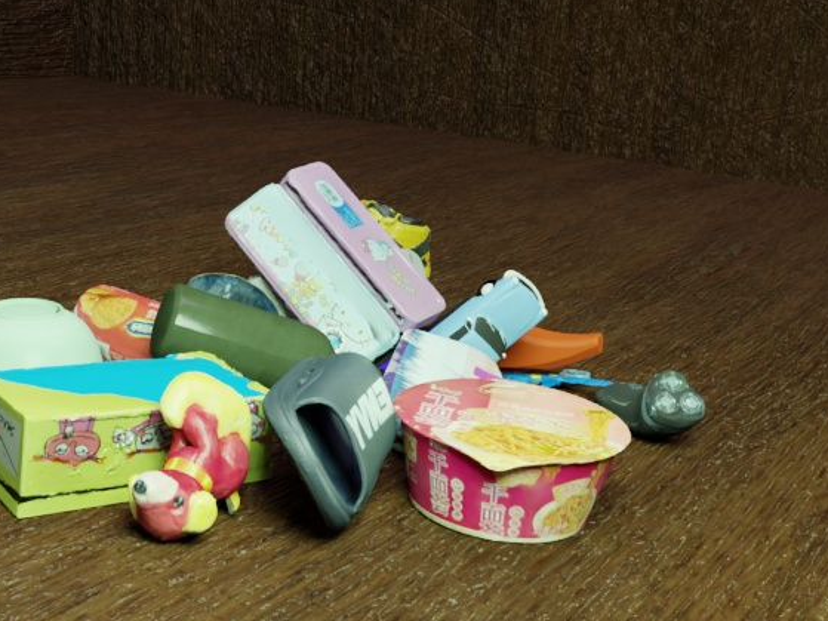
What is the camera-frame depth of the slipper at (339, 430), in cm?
103.9
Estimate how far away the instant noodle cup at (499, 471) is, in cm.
104.5
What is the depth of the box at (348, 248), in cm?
139.0
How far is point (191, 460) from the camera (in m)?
0.95
